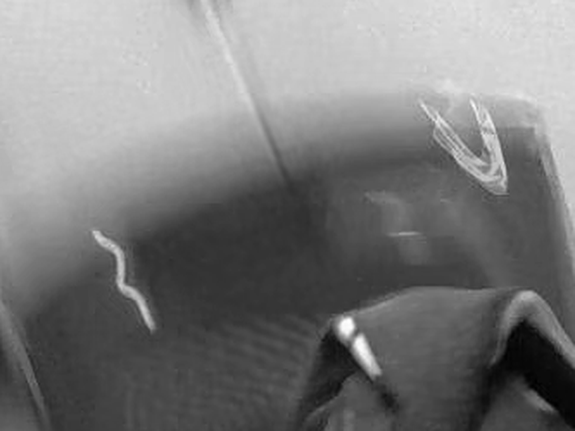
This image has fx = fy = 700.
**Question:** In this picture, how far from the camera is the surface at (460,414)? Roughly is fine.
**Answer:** Around 3 in.

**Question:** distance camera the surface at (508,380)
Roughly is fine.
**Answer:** Around 3 in.

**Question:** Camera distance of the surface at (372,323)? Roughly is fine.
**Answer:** Around 4 in.

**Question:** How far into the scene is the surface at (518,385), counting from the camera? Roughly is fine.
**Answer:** Around 3 in.

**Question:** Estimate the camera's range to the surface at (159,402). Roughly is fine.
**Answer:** Around 20 in.

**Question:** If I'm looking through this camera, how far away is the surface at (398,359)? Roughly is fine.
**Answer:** Around 3 in.

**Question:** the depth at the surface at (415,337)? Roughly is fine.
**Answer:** Around 4 in.

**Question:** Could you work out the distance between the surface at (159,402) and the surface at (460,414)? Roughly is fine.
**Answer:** Around 18 in.

